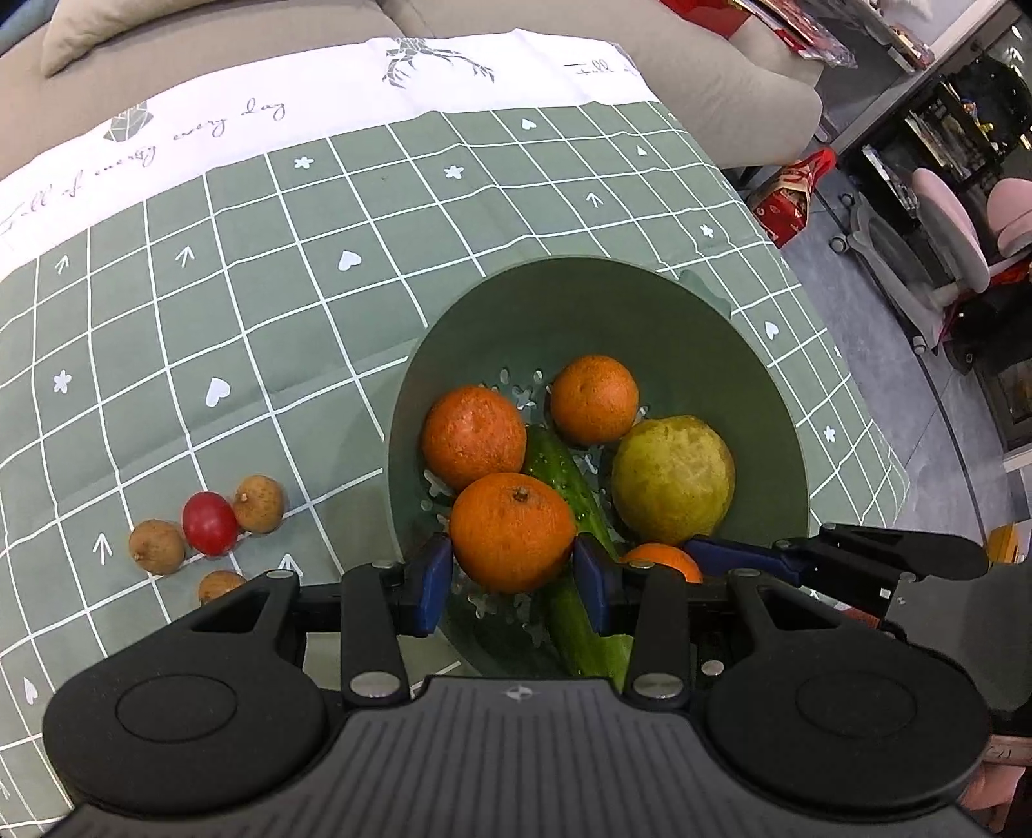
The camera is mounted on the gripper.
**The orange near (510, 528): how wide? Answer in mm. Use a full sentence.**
The span of the orange near (510, 528) from edge to edge is 39 millimetres.

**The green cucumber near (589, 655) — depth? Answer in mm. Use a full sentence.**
By my estimate, the green cucumber near (589, 655) is 149 millimetres from the camera.

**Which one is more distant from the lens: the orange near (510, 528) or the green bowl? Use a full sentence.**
Checking the orange near (510, 528) against the green bowl, the farther from the camera turns out to be the green bowl.

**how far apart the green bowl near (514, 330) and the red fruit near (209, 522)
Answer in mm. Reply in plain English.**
Straight-line distance, the green bowl near (514, 330) to the red fruit near (209, 522): 165 millimetres.

